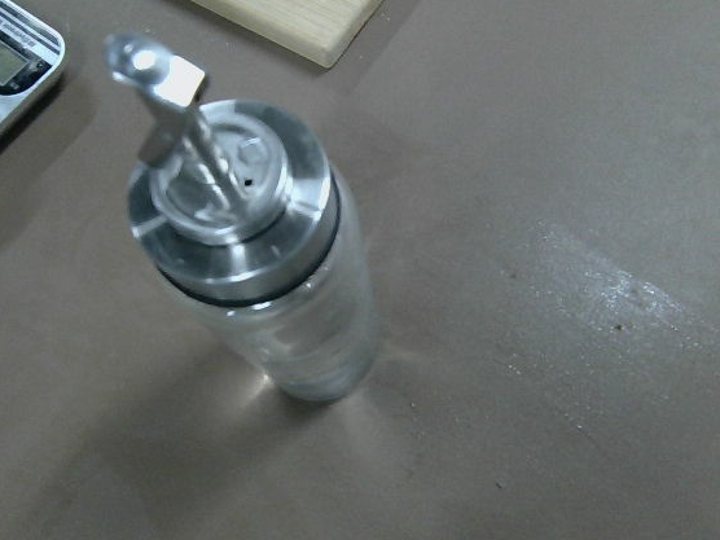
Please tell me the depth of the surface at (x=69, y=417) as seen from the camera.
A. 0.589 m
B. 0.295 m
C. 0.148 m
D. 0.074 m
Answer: B. 0.295 m
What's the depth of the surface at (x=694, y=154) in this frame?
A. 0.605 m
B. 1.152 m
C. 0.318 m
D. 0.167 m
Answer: C. 0.318 m
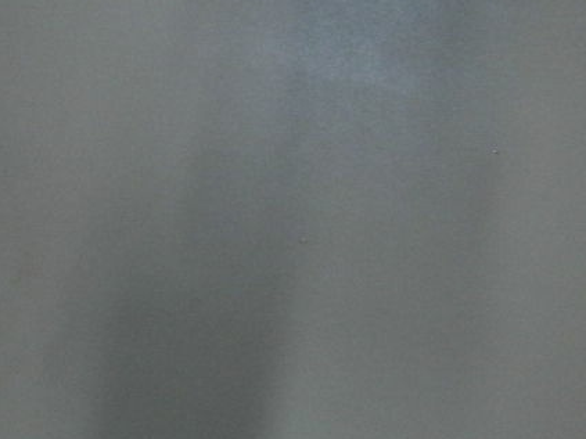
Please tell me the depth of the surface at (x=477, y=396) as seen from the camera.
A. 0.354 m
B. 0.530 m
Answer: A. 0.354 m
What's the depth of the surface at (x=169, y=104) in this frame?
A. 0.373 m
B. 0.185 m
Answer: A. 0.373 m
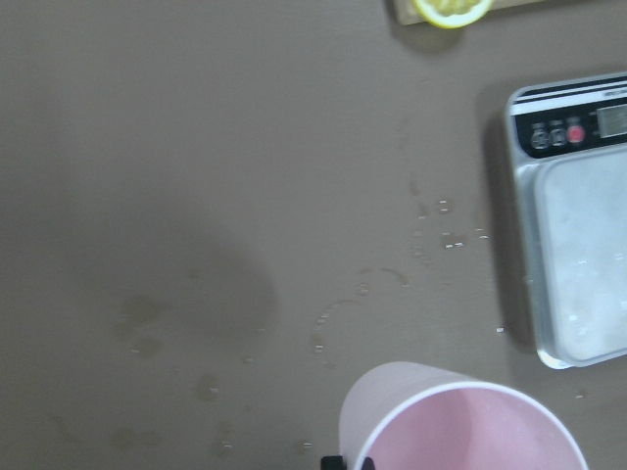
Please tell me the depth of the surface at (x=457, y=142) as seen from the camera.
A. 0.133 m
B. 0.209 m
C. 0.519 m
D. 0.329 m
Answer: D. 0.329 m
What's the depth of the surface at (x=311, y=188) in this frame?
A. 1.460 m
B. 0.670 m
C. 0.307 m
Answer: C. 0.307 m
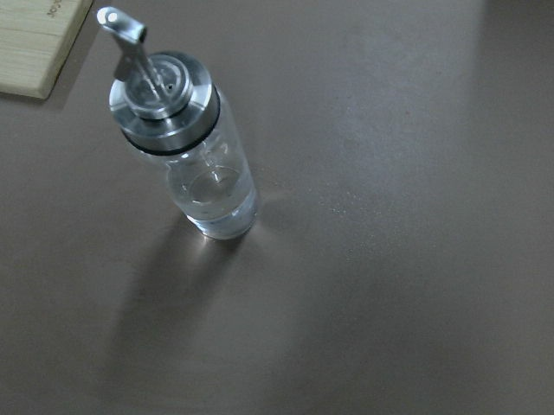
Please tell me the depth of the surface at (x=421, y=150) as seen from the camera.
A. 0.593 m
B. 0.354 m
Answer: B. 0.354 m
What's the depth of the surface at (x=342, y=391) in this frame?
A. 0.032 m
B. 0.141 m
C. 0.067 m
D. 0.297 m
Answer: D. 0.297 m
